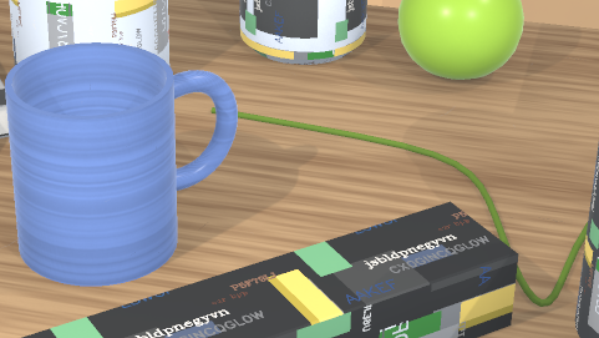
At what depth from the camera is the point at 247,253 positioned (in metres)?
0.67

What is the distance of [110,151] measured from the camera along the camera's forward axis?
61.0 cm

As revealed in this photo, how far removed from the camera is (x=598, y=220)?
1.897ft

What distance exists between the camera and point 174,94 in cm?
65.4

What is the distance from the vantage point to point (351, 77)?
0.82m

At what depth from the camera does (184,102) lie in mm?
788

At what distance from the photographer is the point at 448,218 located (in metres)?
0.63

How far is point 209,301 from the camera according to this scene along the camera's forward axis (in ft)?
1.88
